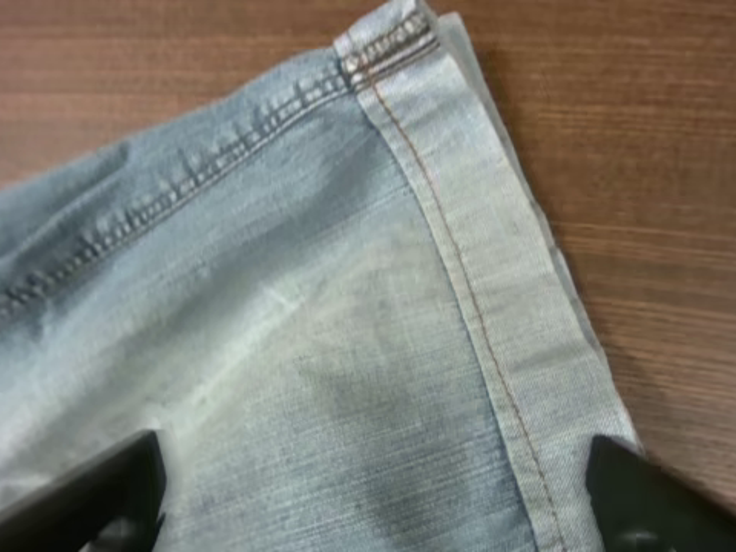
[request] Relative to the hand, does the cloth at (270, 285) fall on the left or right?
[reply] Should be left.
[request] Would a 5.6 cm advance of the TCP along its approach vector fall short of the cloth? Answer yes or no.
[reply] yes
